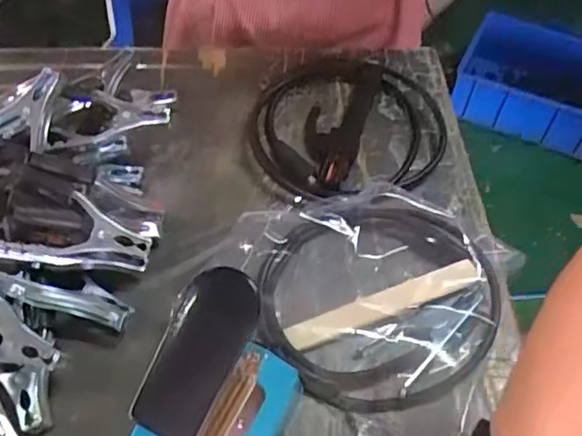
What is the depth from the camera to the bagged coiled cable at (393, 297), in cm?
59.0
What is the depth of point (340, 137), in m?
0.70
